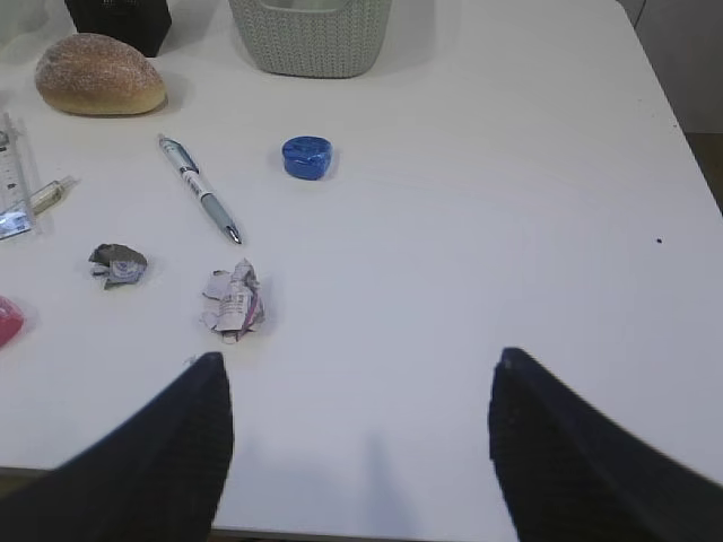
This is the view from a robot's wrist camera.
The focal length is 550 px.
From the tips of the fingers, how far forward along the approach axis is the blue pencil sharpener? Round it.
approximately 14 inches
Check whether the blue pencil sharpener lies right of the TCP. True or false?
false
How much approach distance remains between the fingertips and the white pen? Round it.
approximately 14 inches
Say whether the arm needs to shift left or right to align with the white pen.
left
